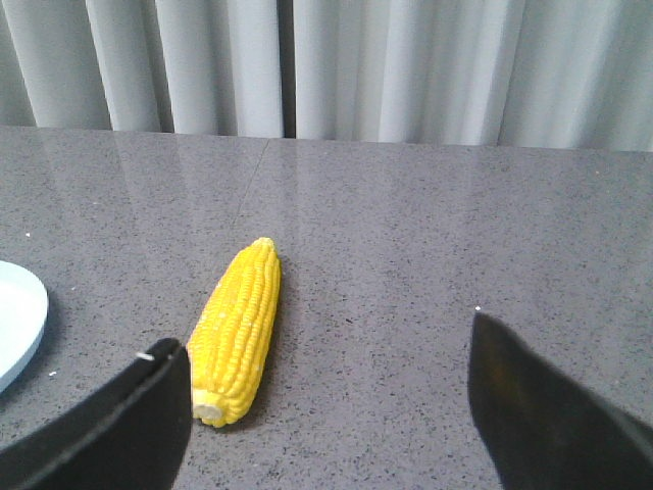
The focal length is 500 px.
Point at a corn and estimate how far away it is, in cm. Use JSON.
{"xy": [228, 346], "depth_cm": 31.1}
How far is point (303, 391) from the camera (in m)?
0.340
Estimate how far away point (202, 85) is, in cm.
68.4
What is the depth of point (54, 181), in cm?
58.8
